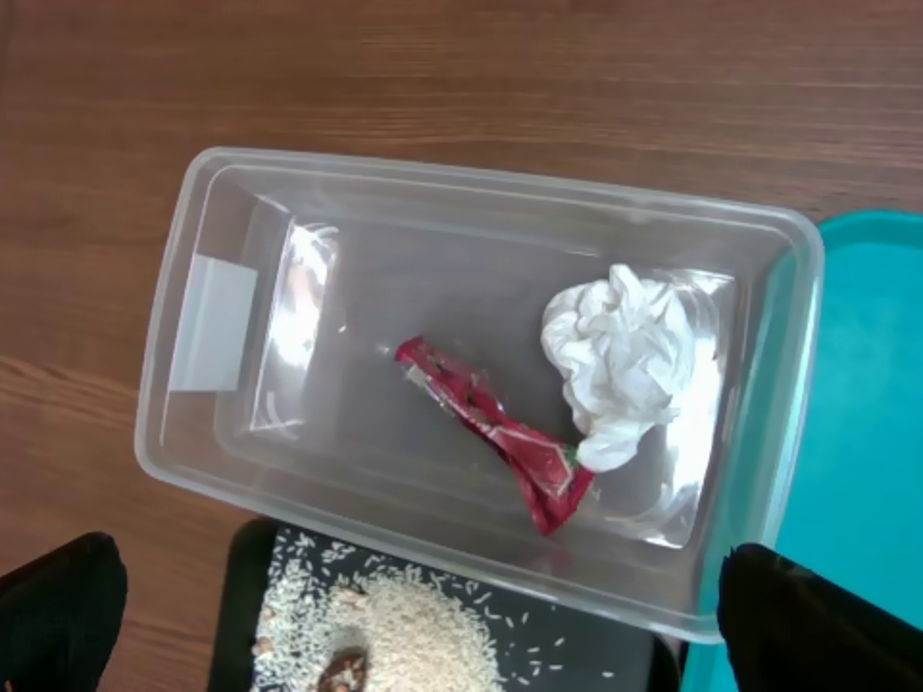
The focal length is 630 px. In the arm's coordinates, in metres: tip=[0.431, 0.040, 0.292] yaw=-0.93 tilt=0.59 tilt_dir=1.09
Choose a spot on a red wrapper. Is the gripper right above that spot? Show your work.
Red wrapper: at (552, 481)
Where the gripper would land: (554, 441)
Offset right in the image ≈ -0.001 m
Offset up in the image ≈ -0.023 m
Image right, in the arm's axes = (cos(yaw), sin(yaw)) = (cos(-0.93), sin(-0.93)) = (0.598, -0.802)
Image up, in the arm's axes = (-sin(yaw), cos(yaw)) = (0.802, 0.598)
Move = offset right × image right + offset up × image up = -0.001 × (0.598, -0.802) + (-0.023) × (0.802, 0.598) = (-0.019, -0.013) m
Goal = tip + move = (0.431, 0.040) + (-0.019, -0.013) = (0.412, 0.027) m
Length of the move = √((-0.019)² + (-0.013)²) = 0.023 m
Lined up (within 0.02 m)? 0.023 ≥ 0.02, so no
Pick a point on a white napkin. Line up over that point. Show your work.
White napkin: at (618, 327)
Where the gripper would land: (554, 441)
Offset right in the image ≈ 0.035 m
Offset up in the image ≈ 0.061 m
Image right, in the arm's axes = (cos(yaw), sin(yaw)) = (cos(-0.93), sin(-0.93)) = (0.598, -0.802)
Image up, in the arm's axes = (-sin(yaw), cos(yaw)) = (0.802, 0.598)
Move = offset right × image right + offset up × image up = 0.035 × (0.598, -0.802) + 0.061 × (0.802, 0.598) = (0.070, 0.008) m
Goal = tip + move = (0.431, 0.040) + (0.070, 0.008) = (0.501, 0.048) m
Length of the move = √(0.070² + 0.008²) = 0.070 m
Lined up to begin with (within 0.02 m)? 0.070 ≥ 0.02, so no
